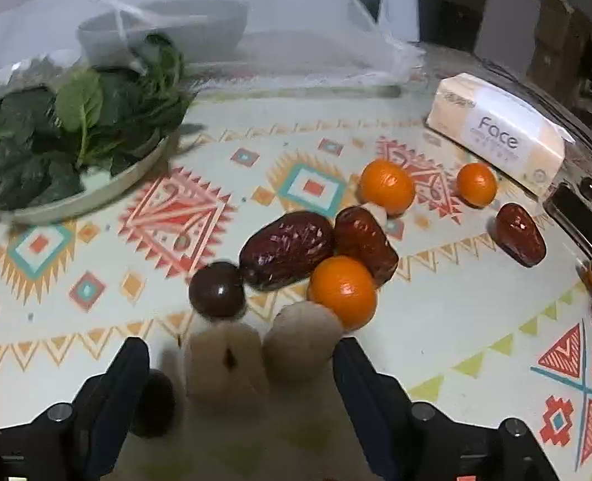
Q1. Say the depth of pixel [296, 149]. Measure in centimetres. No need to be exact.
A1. Pixel [296, 149] sits about 26 centimetres away.

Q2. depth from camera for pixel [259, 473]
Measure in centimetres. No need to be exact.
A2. It's roughly 11 centimetres from the lens.

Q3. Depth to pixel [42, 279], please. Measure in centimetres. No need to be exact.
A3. I'd estimate 15 centimetres.

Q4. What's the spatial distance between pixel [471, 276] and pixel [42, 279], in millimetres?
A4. I get 258 millimetres.

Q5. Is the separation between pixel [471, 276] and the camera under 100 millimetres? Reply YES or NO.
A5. NO.

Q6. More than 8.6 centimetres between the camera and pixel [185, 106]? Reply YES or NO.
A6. YES.

